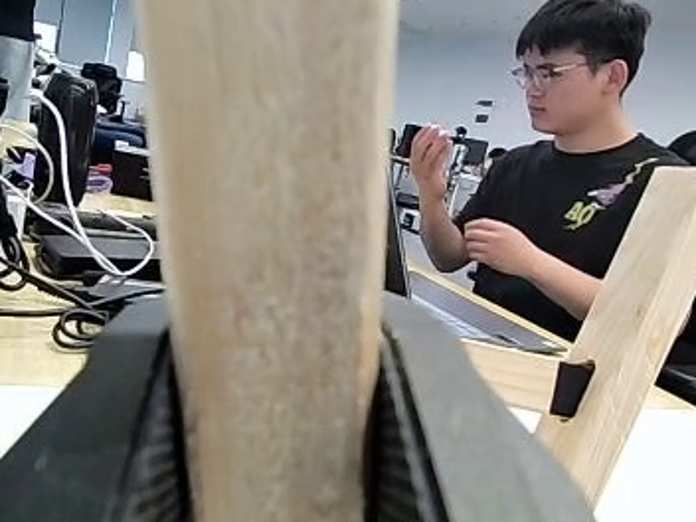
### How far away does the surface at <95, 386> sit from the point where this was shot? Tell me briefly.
Close to 6.4 cm.

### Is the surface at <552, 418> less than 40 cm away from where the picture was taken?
yes

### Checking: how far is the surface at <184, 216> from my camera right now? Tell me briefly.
The camera is 6.2 cm from the surface at <184, 216>.

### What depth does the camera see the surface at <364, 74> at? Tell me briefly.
Looks like 6.2 cm.

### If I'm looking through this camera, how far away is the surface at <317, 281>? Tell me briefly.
About 6.4 cm.

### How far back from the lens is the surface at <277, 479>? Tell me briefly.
Roughly 6.9 cm from the viewpoint.

